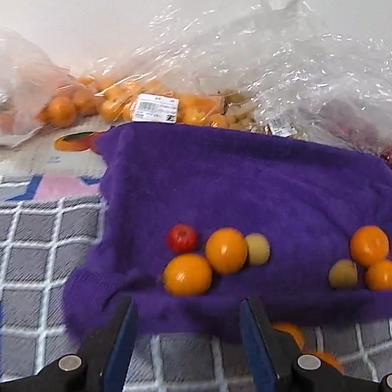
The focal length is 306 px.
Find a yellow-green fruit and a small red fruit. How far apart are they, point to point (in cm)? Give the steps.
Yellow-green fruit: at (258, 249), depth ≈ 24.0 cm
Small red fruit: at (182, 236), depth ≈ 23.8 cm
Offset in the image plane ≈ 6.1 cm
Depth offset = 24.0 − 23.8 = 0.2 cm
Total distance = √(offset in the image plane² + depth offset²) = √(6.1² + 0.2²) = 6.1 cm
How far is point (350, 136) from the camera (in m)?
0.362
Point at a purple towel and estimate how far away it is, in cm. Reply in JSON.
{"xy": [243, 181], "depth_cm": 32.1}
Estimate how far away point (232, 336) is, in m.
0.205
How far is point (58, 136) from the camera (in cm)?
33.8
